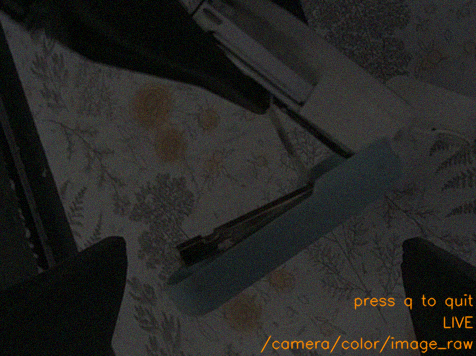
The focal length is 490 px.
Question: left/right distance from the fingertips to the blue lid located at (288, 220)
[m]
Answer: right 0.01 m

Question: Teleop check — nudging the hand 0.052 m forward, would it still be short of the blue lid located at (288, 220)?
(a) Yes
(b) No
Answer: (b)

